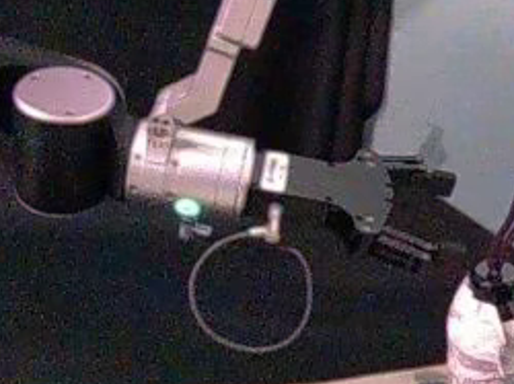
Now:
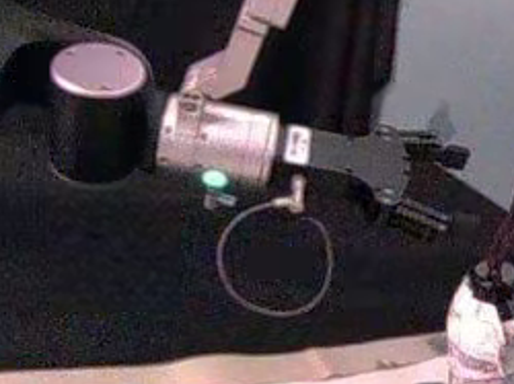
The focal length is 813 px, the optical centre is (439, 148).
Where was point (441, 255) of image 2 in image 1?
[425, 286]
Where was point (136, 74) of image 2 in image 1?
[105, 99]
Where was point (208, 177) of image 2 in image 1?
[181, 206]
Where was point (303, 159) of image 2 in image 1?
[280, 186]
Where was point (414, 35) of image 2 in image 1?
[404, 60]
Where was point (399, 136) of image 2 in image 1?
[383, 162]
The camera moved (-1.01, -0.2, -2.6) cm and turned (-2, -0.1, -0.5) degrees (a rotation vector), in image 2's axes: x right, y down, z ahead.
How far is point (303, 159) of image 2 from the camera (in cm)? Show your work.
In image 1: (280, 186)
Lens distortion: small
Without the rotation = (280, 186) rotated by (2, 0.1, 0.5) degrees = (281, 156)
Shift in x = 281 - 303 = -22 px
Pixels from centre = 281 - 439 = -158 px
Depth = (focal length * move right - pixels from centre * move ahead) / shift = (813 * (-1.01) - (-158) * (-2.6)) / (-22) = (-821.13 - 410.8) / (-22) = -1231.93 / (-22) = 56.0 cm
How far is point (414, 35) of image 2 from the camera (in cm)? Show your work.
In image 1: (404, 60)
Lens distortion: small
Without the rotation = (404, 60) rotated by (2, 0.1, 0.5) degrees = (406, 31)
Shift in x = 406 - 414 = -8 px, too small to triangulate
Estimated depth ~ 113.0 cm
